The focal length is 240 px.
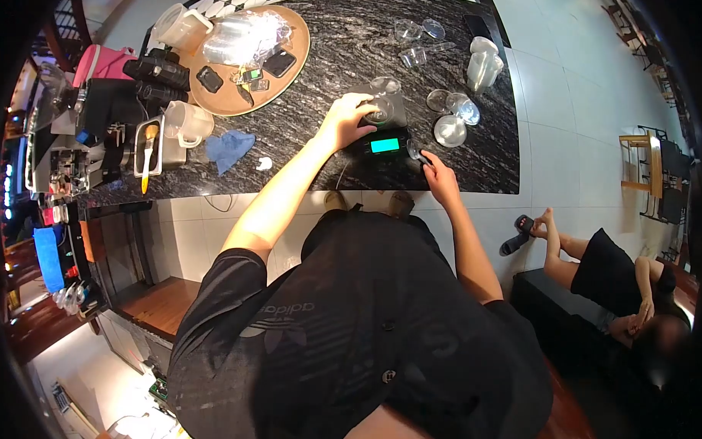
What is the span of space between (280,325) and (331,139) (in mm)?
333

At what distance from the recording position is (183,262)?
1.692 m

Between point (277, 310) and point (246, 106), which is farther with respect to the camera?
point (246, 106)

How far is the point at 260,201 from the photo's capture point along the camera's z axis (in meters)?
0.348

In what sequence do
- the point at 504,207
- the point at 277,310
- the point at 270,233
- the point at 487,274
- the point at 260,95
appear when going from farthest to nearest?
the point at 504,207 → the point at 260,95 → the point at 487,274 → the point at 270,233 → the point at 277,310

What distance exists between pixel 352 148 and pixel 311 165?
20.7 centimetres

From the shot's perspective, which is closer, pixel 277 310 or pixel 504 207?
pixel 277 310

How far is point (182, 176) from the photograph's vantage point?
63.0cm

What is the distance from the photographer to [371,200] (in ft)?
4.600

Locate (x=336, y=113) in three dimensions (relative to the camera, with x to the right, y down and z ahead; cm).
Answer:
(-2.8, -20.7, 42.8)

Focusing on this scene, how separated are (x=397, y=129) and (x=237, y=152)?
426 mm

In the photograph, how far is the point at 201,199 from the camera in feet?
5.152

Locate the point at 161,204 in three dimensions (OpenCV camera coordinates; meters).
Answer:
(-1.717, -0.137, 1.616)

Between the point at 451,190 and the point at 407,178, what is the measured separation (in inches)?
5.49

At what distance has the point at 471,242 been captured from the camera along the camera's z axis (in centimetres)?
42.2

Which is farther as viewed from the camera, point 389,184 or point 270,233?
point 389,184

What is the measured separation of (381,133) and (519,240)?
1441 millimetres

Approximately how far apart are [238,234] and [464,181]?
543 mm

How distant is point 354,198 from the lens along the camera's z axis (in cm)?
144.1

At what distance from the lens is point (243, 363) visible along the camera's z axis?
0.150 m

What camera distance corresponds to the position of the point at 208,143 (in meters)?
0.590

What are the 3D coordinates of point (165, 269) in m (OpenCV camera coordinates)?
(-1.885, 0.502, 1.791)

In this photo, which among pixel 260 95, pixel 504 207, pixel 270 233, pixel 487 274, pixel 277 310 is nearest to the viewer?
pixel 277 310
